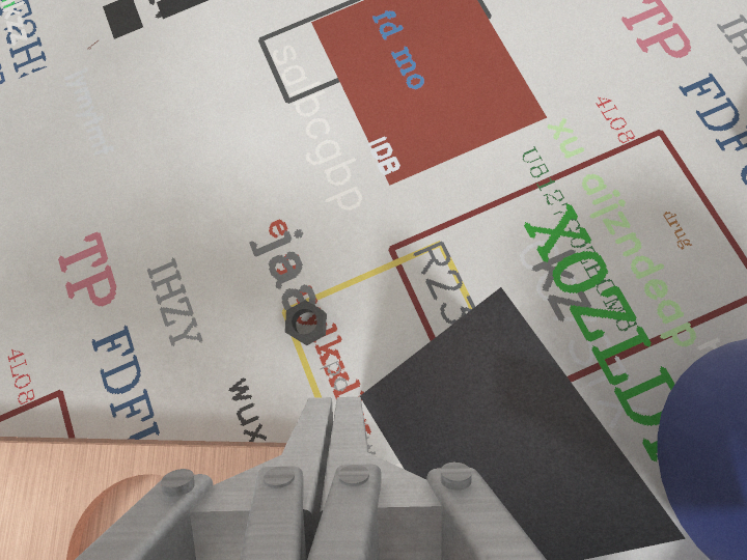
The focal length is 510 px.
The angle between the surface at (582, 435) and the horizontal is 48 deg.
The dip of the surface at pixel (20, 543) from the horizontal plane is 0 deg.
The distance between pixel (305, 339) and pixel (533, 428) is 8 cm.
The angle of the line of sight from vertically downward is 14 deg.
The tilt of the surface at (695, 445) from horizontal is 90 deg.
